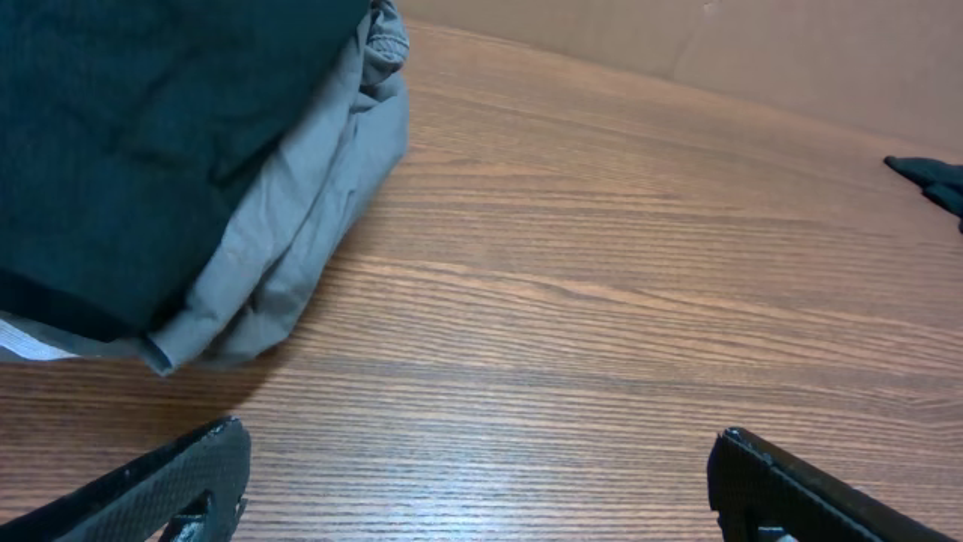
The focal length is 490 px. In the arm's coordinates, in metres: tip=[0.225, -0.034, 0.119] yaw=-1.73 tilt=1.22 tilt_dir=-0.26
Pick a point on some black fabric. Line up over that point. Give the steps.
Black fabric: at (155, 88)
Where the gripper would land: below the image
Gap right in the image ≈ -0.100 m
Gap up in the image ≈ 0.096 m
Image right, in the arm's axes = (cos(yaw), sin(yaw)) = (cos(-1.73), sin(-1.73)) = (-0.159, -0.987)
Image up, in the arm's axes = (-sin(yaw), cos(yaw)) = (0.987, -0.159)
Move = gap right × image right + gap up × image up = -0.100 × (-0.159, -0.987) + 0.096 × (0.987, -0.159) = (0.111, 0.083) m
New position = tip + move = (0.225, -0.034) + (0.111, 0.083) = (0.336, 0.049) m
Length of the move = √(0.111² + 0.083²) = 0.139 m
Lined up already (within 0.02 m)? 0.139 ≥ 0.02, so no
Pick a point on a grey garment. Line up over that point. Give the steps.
Grey garment: at (328, 166)
Where the gripper would land: below the image
Gap right in the image ≈ -0.053 m
Gap up in the image ≈ 0.128 m
Image right, in the arm's axes = (cos(yaw), sin(yaw)) = (cos(-1.73), sin(-1.73)) = (-0.159, -0.987)
Image up, in the arm's axes = (-sin(yaw), cos(yaw)) = (0.987, -0.159)
Move = gap right × image right + gap up × image up = -0.053 × (-0.159, -0.987) + 0.128 × (0.987, -0.159) = (0.135, 0.032) m
New position = tip + move = (0.225, -0.034) + (0.135, 0.032) = (0.360, -0.002) m
Length of the move = √(0.135² + 0.032²) = 0.139 m
Lined up already (within 0.02 m)? 0.139 ≥ 0.02, so no
